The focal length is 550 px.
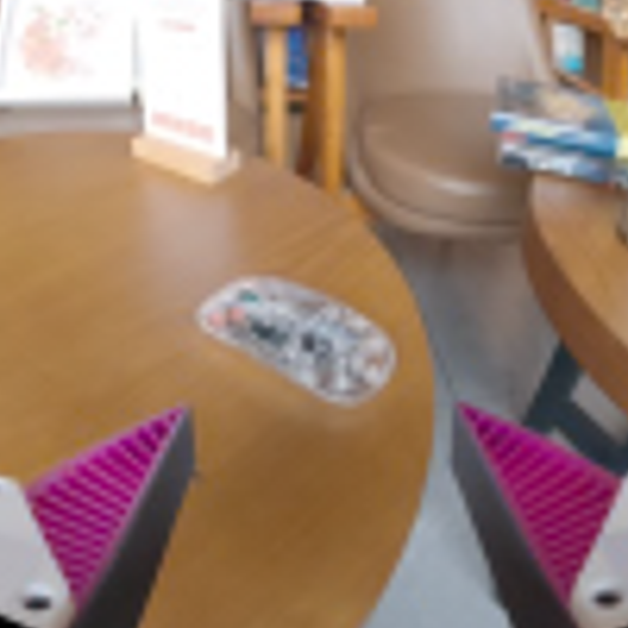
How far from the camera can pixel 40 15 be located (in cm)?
84.4

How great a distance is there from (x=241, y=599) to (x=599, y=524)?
6.30 inches

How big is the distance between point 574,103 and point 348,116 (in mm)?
508

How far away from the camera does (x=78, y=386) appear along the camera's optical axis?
0.937 feet

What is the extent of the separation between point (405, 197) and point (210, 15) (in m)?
0.443

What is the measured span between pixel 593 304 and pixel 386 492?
219 millimetres

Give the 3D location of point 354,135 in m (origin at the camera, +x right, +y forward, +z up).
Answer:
(0.070, 0.909, 0.306)

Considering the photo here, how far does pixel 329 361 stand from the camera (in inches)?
11.88

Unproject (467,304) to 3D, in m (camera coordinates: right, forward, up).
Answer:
(0.382, 1.341, 0.015)

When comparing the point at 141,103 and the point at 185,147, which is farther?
the point at 141,103

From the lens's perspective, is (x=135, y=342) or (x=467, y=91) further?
(x=467, y=91)

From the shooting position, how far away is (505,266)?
1472 millimetres

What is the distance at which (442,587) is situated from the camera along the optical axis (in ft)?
2.548

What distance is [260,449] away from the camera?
0.874 ft

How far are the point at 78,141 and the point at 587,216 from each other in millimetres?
522

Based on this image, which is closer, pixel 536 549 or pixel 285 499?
pixel 536 549

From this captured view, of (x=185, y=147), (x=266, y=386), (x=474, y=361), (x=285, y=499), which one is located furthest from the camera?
(x=474, y=361)

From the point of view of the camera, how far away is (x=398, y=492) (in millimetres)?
251

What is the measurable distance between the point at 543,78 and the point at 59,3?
1.031m

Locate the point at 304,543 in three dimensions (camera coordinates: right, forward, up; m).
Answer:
(-0.005, 0.228, -0.102)

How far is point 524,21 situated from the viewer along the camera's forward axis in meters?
1.007

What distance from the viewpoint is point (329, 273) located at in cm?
37.8

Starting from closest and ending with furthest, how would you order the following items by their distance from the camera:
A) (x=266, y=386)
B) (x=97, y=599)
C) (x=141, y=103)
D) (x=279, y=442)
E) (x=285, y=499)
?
(x=97, y=599), (x=285, y=499), (x=279, y=442), (x=266, y=386), (x=141, y=103)
